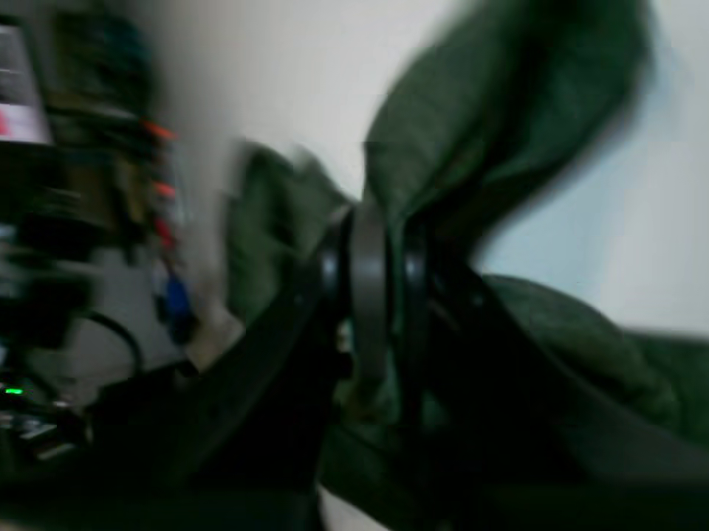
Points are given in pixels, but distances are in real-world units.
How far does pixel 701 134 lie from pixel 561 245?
5.2 centimetres

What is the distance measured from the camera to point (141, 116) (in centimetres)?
75.2

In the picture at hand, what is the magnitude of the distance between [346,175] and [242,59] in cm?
19.3

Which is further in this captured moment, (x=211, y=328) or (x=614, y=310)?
(x=211, y=328)

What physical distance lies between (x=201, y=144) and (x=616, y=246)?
510mm

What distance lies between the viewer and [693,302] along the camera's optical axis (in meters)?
0.108

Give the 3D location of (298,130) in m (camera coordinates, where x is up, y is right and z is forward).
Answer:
(0.100, -0.041, 0.304)

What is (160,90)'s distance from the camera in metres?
0.666

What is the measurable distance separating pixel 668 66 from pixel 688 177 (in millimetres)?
31

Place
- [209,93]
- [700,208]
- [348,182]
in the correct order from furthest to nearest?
[209,93], [348,182], [700,208]

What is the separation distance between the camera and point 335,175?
270mm

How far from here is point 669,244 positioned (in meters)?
0.112

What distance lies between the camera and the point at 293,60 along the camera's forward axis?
293 mm

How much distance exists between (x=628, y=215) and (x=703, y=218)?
20mm

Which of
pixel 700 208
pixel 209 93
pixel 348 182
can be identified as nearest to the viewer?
pixel 700 208

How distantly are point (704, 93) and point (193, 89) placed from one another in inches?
21.24

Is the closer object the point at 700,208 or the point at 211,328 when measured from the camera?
the point at 700,208

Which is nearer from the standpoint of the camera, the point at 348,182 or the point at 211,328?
the point at 348,182

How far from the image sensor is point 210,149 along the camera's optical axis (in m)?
0.502

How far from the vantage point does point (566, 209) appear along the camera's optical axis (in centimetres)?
13.6

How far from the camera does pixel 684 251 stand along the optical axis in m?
0.108

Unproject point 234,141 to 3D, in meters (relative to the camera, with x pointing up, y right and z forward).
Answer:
(0.127, -0.122, 0.427)

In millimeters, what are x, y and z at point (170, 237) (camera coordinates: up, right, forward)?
(54, -343, 794)
